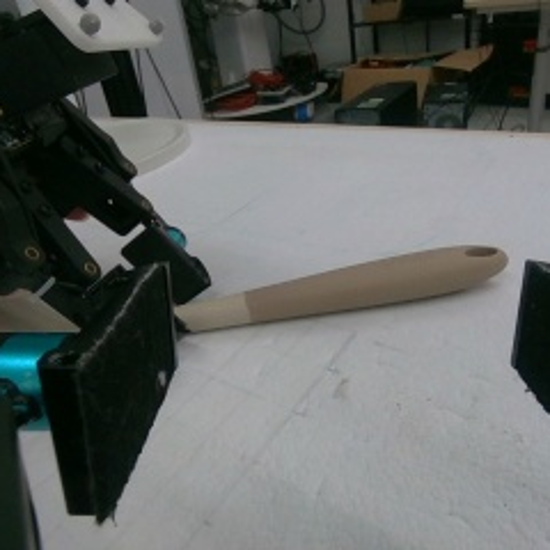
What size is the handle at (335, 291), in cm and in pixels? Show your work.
True size ~ 14.1 cm
Edge pixels: (183, 322), (505, 258)
Apparent size = sqrt((505 - 183)**2 + (322 - 258)**2) = 328 px
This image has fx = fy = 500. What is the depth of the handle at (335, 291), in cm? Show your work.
Depth = focal length * true size / apparent size = 500 * 14.1 / 328 = 21.5 cm
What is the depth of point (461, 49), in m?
3.009
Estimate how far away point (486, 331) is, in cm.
19.7
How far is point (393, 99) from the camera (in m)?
1.794
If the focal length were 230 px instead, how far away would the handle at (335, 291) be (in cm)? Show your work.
Depth = focal length * true size / apparent size = 230 * 14.1 / 328 = 9.9 cm
